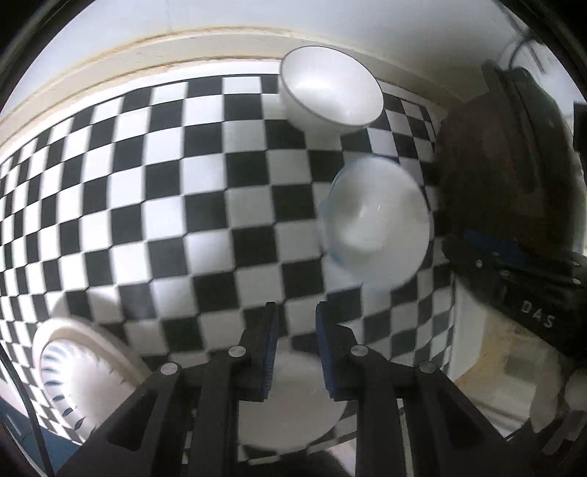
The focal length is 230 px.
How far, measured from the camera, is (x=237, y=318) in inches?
8.69

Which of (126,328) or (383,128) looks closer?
(126,328)

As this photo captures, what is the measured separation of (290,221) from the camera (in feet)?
0.77

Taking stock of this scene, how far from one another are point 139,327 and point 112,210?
0.13 meters

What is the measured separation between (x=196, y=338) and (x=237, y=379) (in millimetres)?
171

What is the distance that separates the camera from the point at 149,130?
0.608 feet

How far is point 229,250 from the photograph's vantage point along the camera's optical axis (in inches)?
8.58

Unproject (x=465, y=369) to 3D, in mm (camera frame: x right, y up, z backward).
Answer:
(404, -284, -351)

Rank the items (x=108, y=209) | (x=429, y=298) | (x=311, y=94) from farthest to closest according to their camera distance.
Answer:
1. (x=429, y=298)
2. (x=311, y=94)
3. (x=108, y=209)

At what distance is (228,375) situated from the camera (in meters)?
0.06

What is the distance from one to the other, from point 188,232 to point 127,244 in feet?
0.23

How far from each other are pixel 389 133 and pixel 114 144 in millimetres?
363

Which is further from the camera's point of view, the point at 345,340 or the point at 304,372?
the point at 304,372

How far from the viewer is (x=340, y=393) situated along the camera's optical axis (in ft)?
0.21

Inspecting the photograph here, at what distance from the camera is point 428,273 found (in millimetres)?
297

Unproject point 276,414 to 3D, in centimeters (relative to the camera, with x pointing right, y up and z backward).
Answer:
(-2.0, -21.0, -22.8)

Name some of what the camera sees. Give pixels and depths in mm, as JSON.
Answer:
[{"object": "plain white plate", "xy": [294, 404], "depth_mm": 233}, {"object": "black-and-white checkered tablecloth", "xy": [165, 206], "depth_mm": 198}]

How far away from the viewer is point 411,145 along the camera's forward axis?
0.951 feet
